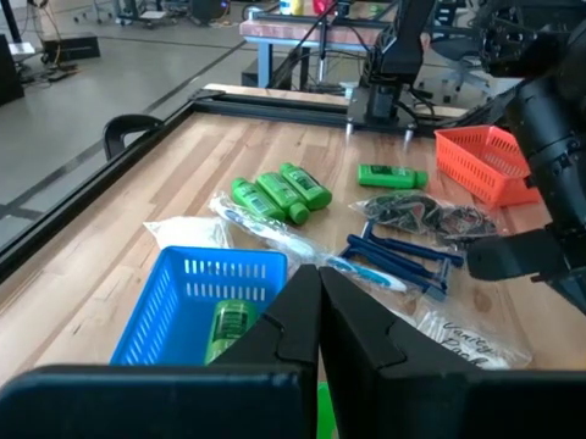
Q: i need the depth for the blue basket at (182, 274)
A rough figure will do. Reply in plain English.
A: Looking through the camera, the blue basket at (182, 274) is about 364mm away.
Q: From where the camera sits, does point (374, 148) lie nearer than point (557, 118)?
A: no
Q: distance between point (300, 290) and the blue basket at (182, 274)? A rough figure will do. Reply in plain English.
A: The distance of point (300, 290) from the blue basket at (182, 274) is about 299mm.
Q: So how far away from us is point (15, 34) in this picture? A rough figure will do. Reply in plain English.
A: Point (15, 34) sits 4246mm from the camera.
